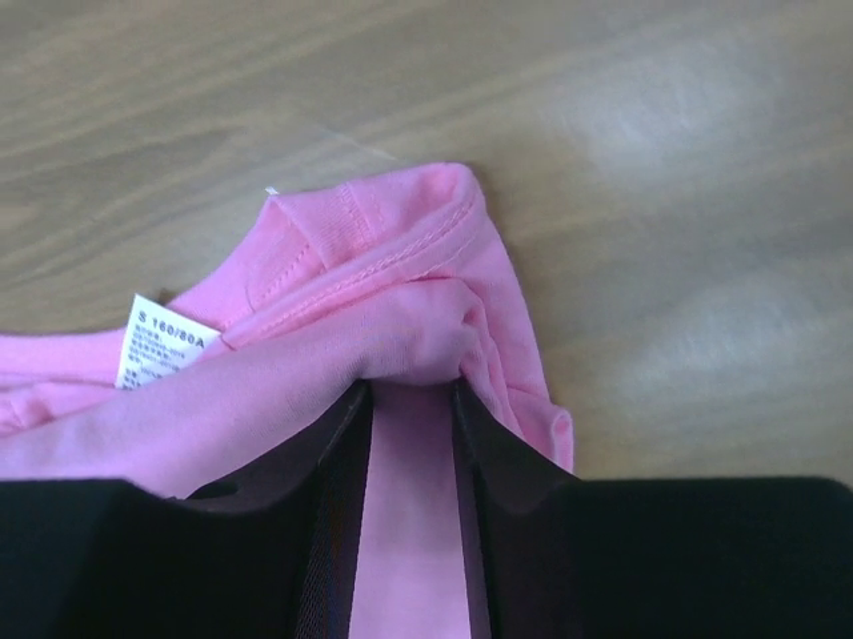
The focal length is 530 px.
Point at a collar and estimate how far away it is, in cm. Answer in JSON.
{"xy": [348, 253], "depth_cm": 14.8}
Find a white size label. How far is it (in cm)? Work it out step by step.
Location: (167, 349)
Opposite edges: (123, 339), (196, 358)
Span in the image = sqrt((196 - 123)^2 + (358 - 339)^2) = 75 px
True span: about 2.5 cm
Distance = focal length * true span / span in the image = 530 * 2.5 / 75 = 17.7 cm
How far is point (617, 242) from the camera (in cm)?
13.9
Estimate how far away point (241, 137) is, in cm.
15.0
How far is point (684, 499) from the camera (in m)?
0.033
